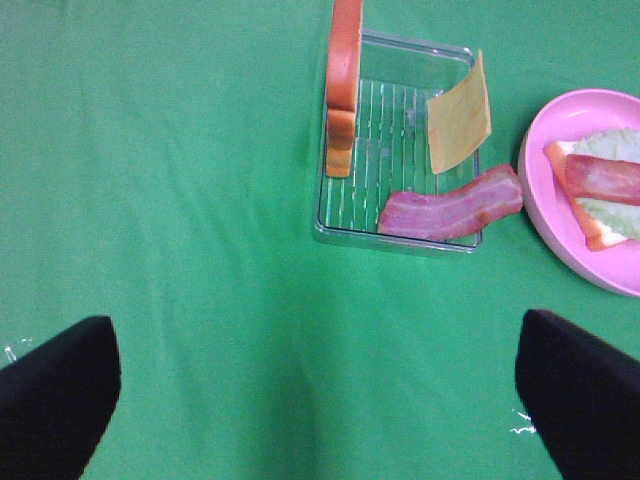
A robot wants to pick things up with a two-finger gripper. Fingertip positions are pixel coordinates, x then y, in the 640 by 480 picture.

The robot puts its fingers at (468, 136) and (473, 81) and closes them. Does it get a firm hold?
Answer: No

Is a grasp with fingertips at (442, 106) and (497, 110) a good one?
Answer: Yes

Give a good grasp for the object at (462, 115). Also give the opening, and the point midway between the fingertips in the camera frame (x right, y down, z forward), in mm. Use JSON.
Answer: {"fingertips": [[438, 79], [500, 118]], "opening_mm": 64, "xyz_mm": [131, -104, 431]}

